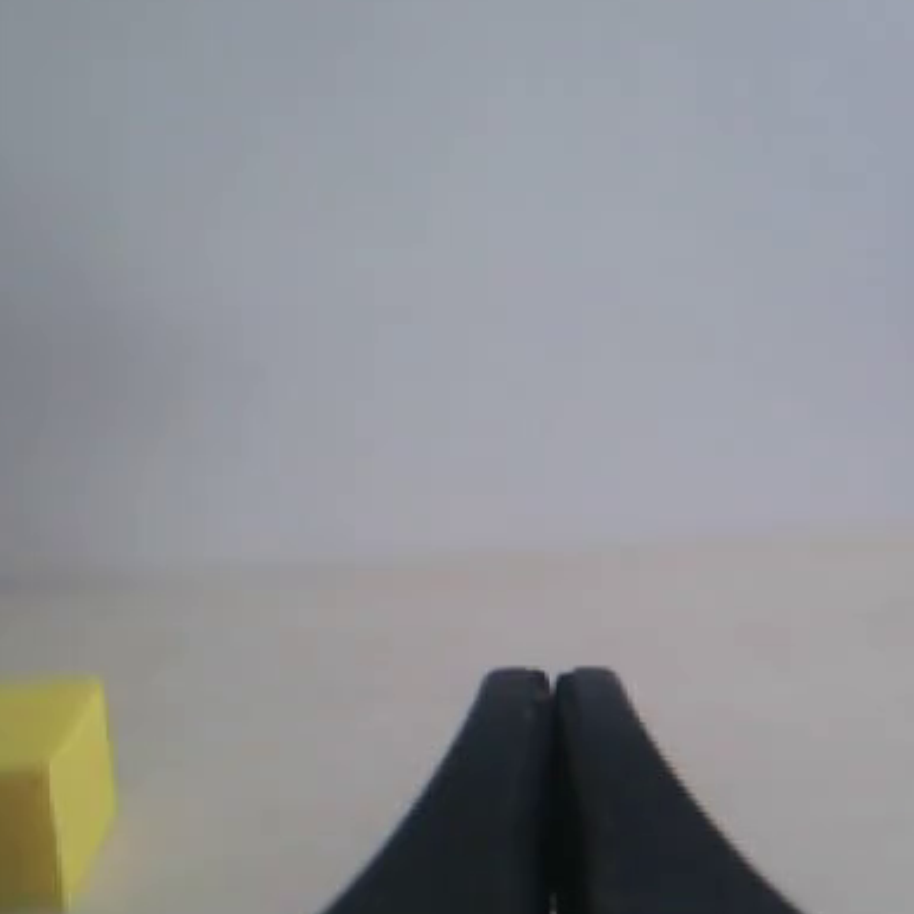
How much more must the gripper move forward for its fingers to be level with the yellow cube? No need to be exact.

24cm

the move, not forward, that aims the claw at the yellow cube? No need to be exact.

left: 19cm, down: 19cm

